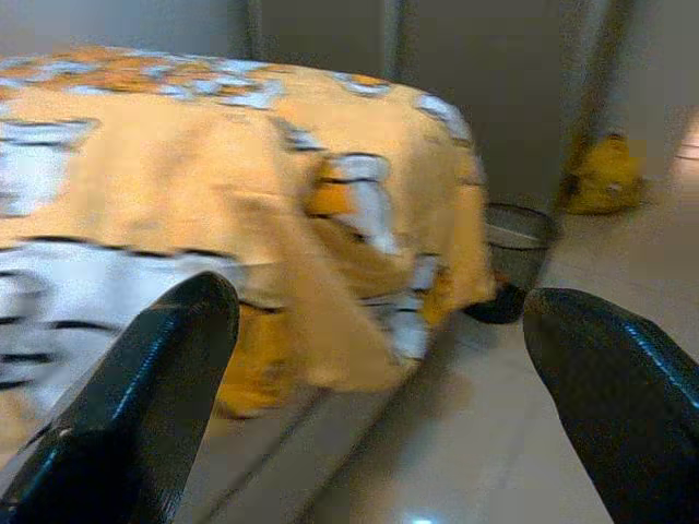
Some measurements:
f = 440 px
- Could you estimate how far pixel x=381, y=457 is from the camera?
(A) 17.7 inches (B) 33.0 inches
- B
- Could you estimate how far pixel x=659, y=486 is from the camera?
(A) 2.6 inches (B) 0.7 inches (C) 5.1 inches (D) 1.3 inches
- A
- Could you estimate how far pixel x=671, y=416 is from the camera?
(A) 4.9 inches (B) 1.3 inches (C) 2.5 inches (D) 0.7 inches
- C
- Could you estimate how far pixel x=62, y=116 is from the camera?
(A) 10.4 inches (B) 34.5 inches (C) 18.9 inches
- C
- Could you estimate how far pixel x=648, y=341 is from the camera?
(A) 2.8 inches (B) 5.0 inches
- A
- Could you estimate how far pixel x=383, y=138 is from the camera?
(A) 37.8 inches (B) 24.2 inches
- B
